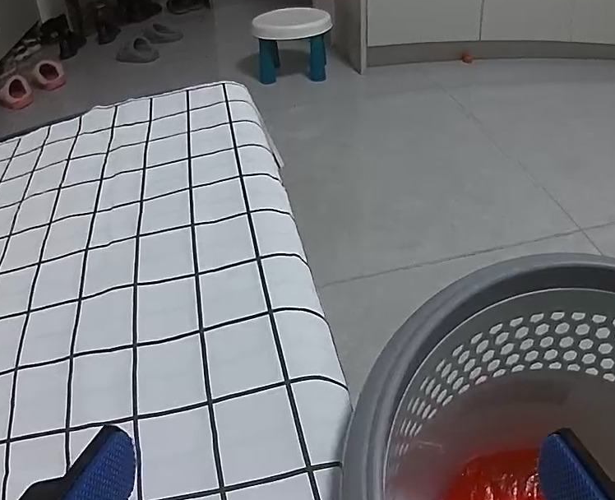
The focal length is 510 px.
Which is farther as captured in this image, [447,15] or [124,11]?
[124,11]

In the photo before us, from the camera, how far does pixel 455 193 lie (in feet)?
3.574

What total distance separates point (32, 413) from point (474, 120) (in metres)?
1.344

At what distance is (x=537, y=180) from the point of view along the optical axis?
1.109 meters

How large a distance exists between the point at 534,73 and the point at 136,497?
1.815 meters

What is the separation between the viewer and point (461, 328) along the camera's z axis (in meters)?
0.245

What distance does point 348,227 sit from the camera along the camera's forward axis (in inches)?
40.54

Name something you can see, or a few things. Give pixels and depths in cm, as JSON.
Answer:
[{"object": "checked tablecloth", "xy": [7, 275], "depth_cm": 31.7}]

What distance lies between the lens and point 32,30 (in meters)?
2.379

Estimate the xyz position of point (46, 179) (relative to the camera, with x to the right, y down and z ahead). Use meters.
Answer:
(-0.233, -0.066, 0.405)

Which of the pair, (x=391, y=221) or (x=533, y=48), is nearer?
(x=391, y=221)

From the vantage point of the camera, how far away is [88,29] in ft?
7.888

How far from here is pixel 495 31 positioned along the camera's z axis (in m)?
1.575

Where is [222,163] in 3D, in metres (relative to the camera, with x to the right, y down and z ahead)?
(-0.067, -0.069, 0.391)

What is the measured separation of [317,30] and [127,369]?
1430mm

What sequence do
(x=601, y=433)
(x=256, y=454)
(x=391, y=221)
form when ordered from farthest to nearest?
(x=391, y=221) > (x=601, y=433) > (x=256, y=454)

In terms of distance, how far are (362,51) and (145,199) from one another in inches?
53.98

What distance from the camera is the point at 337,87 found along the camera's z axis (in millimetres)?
1531
